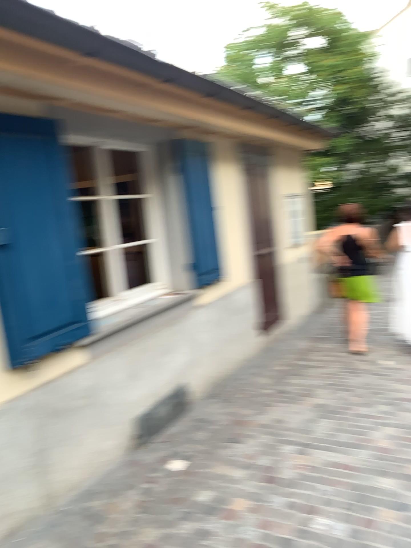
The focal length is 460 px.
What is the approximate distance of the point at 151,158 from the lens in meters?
3.78

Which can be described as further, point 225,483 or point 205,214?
point 205,214

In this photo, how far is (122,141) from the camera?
3.37m

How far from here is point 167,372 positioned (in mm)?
3584

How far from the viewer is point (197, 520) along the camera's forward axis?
7.70ft

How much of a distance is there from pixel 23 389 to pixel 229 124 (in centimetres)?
293

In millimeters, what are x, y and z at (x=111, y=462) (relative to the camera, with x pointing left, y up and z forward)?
(604, -1209, 2908)

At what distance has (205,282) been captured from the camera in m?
4.17

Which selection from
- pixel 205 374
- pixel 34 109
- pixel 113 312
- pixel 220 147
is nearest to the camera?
pixel 34 109

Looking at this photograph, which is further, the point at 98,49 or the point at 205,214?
the point at 205,214

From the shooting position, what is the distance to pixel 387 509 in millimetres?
2314

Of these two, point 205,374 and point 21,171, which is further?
point 205,374

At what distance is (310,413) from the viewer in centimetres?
356

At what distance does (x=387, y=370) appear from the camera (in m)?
4.43

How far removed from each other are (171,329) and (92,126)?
1628 millimetres

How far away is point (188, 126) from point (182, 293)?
56.2 inches

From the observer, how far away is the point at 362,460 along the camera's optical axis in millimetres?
2809

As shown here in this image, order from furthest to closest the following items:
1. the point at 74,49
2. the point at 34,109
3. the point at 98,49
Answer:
the point at 34,109 → the point at 98,49 → the point at 74,49

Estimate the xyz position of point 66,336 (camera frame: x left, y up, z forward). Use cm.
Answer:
(79, -36, 259)

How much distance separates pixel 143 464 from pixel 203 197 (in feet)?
7.63

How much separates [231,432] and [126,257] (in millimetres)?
1555

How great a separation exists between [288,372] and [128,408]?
1978 mm

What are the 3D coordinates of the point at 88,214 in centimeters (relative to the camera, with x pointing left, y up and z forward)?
(86, 42, 330)
